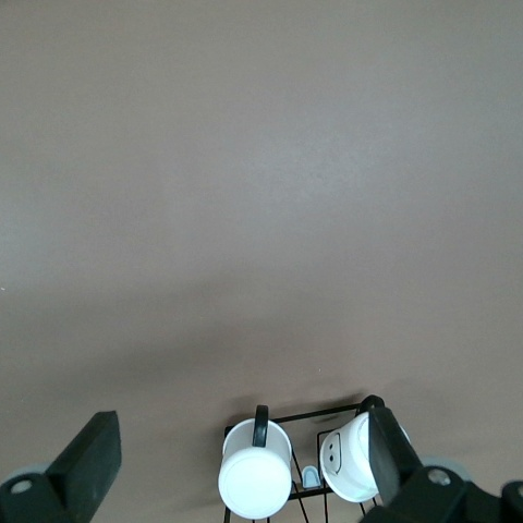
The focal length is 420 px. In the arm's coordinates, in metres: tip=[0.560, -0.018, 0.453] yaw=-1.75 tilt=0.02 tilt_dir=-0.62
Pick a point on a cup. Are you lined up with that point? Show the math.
Cup: at (254, 482)
Going straight down, the gripper lands at: (259, 275)
Error right in the image ≈ -0.006 m
Error up in the image ≈ -0.223 m
Image right, in the arm's axes = (cos(yaw), sin(yaw)) = (cos(-1.75), sin(-1.75)) = (-0.178, -0.984)
Image up, in the arm's axes = (-sin(yaw), cos(yaw)) = (0.984, -0.178)
Move = error right × image right + error up × image up = -0.006 × (-0.178, -0.984) + (-0.223) × (0.984, -0.178) = (-0.218, 0.046) m
Goal = tip + move = (0.560, -0.018) + (-0.218, 0.046) = (0.342, 0.028) m
Length of the move = √((-0.218)² + 0.046²) = 0.223 m
Lined up (within 0.02 m)? 0.223 ≥ 0.02, so no
